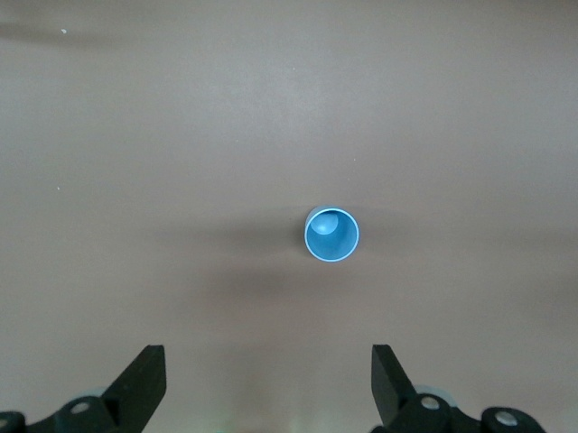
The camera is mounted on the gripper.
### What distance is the spot at (234,105) from the camera at?
A) 55.6 cm
B) 34.1 cm
A

### What distance is the spot at (366,405) from the camera at?
A) 32.5 cm
B) 68.5 cm
C) 15.4 cm
B

### What distance is the spot at (52,345) from the camera at?
A) 97.5 cm
B) 148.1 cm
C) 64.2 cm
D) 42.3 cm
C

### What distance is the spot at (50,413) from the camera at?
A) 41.6 cm
B) 16.0 cm
C) 25.8 cm
D) 67.1 cm
D

### What distance is the spot at (272,119) from the camera at?
A) 29.1 cm
B) 56.3 cm
B

### What distance is the spot at (48,326) from the camera at?
A) 101.3 cm
B) 259.3 cm
C) 162.1 cm
D) 63.3 cm
D

